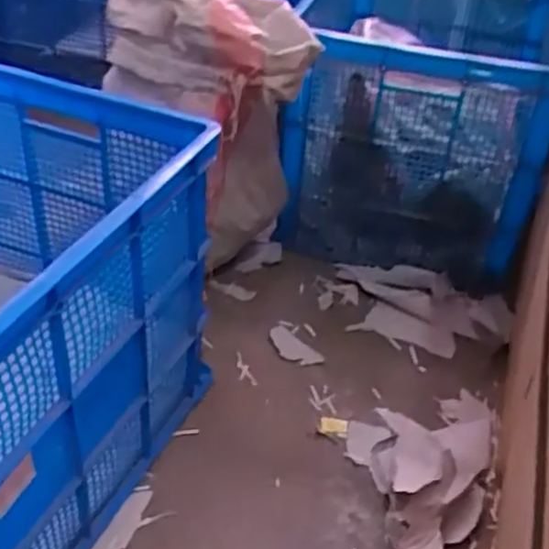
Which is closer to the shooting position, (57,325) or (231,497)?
(57,325)

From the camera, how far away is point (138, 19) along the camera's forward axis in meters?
1.30

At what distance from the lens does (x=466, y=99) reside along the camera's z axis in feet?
4.70

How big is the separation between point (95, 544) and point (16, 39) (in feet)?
5.49

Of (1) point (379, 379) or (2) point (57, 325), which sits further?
(1) point (379, 379)

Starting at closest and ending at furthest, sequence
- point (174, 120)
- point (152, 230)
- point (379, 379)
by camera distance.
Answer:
point (152, 230) < point (174, 120) < point (379, 379)

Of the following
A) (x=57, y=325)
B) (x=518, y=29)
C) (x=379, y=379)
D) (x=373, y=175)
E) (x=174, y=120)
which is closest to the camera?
(x=57, y=325)

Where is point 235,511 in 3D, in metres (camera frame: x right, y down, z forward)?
(-0.063, 0.377, 1.145)

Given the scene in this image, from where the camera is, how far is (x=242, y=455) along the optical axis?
1.25 metres

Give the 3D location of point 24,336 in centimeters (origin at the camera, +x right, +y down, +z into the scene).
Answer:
(-25.5, 6.4, 74.8)

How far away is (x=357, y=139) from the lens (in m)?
1.53

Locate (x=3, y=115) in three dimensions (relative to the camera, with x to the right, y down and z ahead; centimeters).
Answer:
(-44.9, -26.1, 123.2)

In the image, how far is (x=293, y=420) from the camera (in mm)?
1294

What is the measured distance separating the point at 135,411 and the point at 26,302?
423 millimetres

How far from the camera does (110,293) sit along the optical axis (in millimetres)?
905

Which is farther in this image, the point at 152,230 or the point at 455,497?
the point at 455,497

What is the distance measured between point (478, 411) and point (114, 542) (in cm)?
68.6

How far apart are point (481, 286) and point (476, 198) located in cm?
19.4

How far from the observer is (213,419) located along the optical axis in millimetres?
1306

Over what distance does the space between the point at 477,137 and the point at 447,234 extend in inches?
9.02

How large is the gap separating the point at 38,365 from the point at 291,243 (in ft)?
3.11

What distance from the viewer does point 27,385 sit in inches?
31.16

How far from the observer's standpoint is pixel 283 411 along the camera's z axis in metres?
1.31
